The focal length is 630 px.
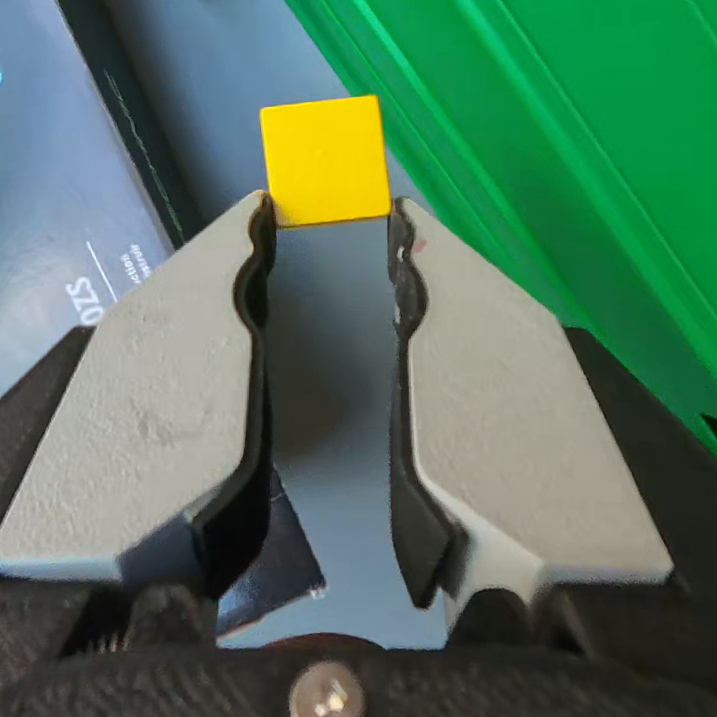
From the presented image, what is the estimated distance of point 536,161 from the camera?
15.4 cm

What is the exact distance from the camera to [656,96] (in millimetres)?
137

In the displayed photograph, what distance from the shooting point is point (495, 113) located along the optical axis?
0.154m

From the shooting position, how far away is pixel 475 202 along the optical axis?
206mm

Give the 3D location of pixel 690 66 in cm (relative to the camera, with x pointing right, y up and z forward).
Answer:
(7.5, 6.7, 13.6)

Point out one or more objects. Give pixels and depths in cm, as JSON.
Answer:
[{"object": "yellow cube", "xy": [325, 160], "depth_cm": 12.7}]

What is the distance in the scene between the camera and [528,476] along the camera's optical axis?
0.076 meters

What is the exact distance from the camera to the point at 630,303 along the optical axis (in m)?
0.167

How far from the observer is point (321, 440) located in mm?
258

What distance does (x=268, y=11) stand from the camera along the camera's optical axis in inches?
8.54
